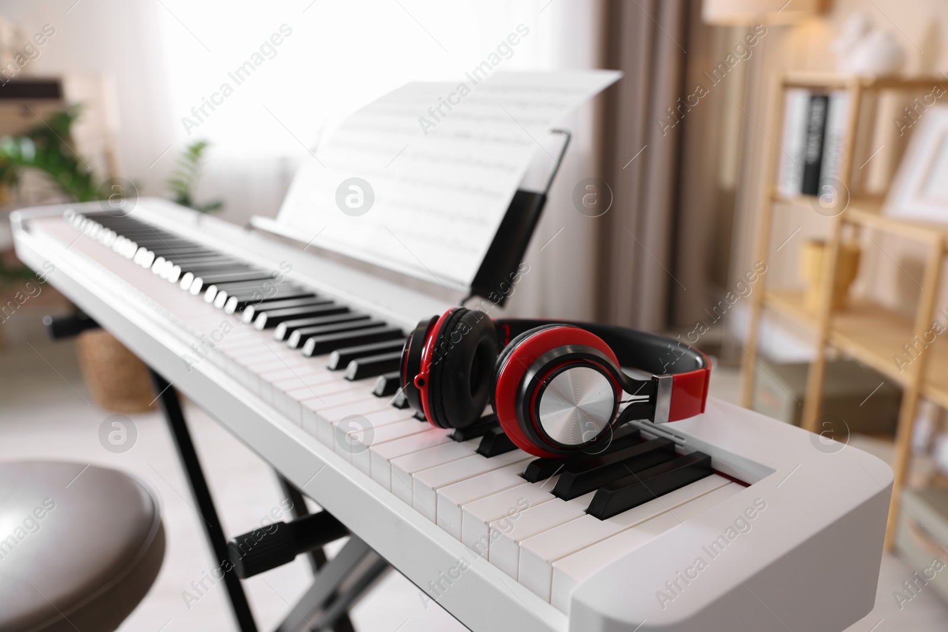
Q: How far does the camera sit from the sheet music? Give it in cm. Roughly is fine. Number only.
A: 84
Q: What's the spatial distance between the headphone headband at pixel (644, 356) and the white piano key at pixel (595, 532)? Give it in cm. Roughly is fine. Number only.
A: 17
Q: is the camera less than 40 cm away from the headphone headband
(yes/no)
A: No
Q: I'd like to know the distance between the black piano key at pixel (649, 485) and the padded ear cushion at pixel (462, 369). Give it in cm. Roughly is fine. Number only.
A: 12
Q: In this picture, how far from the camera is the white piano key at pixel (595, 532)? Give it in cm. Roughly is fine. Number only.
A: 49
Q: Where along the depth axis is the padded ear cushion at pixel (462, 369), counting from the camera? Give it in cm. Roughly is fine. Number only.
A: 56
Q: Compared to the red headphone at pixel (549, 378), how much farther from the lens is pixel (333, 490)? Give it in cm. Roughly is fine. Number only.
A: 9
